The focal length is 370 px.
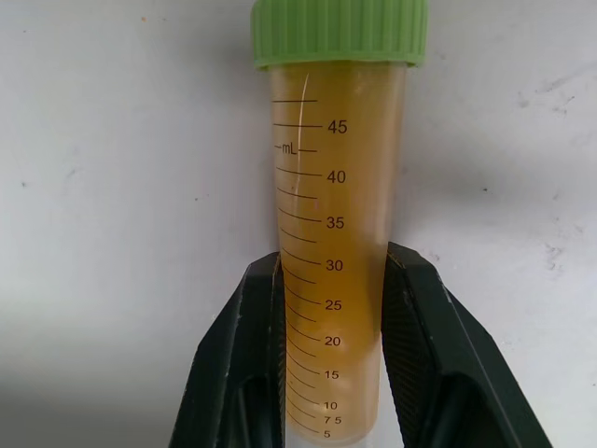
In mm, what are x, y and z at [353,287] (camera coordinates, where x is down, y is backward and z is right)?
(15, -81, 13)

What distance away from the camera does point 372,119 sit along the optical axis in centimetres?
6.9

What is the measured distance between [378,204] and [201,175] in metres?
0.05

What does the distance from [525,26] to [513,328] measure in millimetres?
82

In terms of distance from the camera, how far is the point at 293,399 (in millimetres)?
103

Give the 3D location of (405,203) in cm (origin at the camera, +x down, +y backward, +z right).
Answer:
(-0.4, -9.6, 2.8)

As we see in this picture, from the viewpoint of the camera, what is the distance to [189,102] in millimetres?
97

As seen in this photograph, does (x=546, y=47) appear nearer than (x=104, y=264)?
Yes

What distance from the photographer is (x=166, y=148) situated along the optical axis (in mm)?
102

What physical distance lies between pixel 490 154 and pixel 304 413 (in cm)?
8.4

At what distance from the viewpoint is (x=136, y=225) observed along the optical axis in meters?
0.11

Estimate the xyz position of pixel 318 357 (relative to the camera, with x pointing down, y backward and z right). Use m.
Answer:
(0.034, -0.091, 0.006)

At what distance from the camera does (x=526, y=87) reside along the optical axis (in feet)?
0.28

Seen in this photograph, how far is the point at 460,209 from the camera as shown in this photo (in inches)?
3.79

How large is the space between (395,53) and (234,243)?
6.9 centimetres

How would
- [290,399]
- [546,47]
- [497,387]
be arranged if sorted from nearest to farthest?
[497,387] < [546,47] < [290,399]

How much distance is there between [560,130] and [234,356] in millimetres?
89

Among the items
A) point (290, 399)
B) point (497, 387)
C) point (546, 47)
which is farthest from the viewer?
point (290, 399)

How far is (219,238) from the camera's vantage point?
0.11 metres

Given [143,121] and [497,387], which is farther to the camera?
[143,121]

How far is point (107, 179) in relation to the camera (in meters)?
0.11

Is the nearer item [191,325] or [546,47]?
[546,47]
